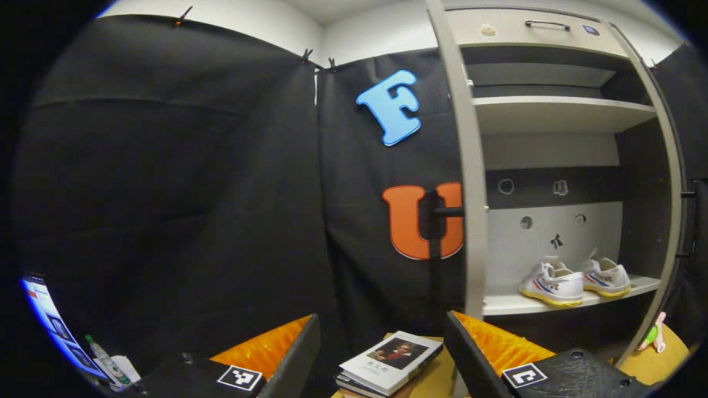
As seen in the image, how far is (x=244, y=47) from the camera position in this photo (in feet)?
2.308

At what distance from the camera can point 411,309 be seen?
0.918 metres

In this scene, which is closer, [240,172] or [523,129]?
[523,129]

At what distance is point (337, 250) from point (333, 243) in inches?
1.62

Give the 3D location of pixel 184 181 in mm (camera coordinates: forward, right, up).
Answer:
(589, -491, 63)

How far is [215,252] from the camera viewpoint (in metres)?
0.652

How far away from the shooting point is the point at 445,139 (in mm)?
888

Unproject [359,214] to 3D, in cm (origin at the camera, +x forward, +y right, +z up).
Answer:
(100.5, 2.1, -7.1)

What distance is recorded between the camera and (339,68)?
1060mm

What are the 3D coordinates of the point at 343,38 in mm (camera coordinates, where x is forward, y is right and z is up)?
(1490, -126, 1358)

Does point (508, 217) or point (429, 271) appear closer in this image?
point (508, 217)

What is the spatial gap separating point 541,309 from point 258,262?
81.4cm

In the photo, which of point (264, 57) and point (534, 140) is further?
point (264, 57)

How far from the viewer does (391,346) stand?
66.1 centimetres

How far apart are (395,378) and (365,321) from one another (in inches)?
20.66

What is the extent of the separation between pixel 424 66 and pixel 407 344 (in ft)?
4.009

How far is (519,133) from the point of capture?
56.6 centimetres

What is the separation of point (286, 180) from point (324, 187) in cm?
20.2

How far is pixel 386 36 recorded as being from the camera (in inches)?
52.54

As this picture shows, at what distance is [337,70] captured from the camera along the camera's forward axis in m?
1.066

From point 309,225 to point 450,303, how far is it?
0.665m
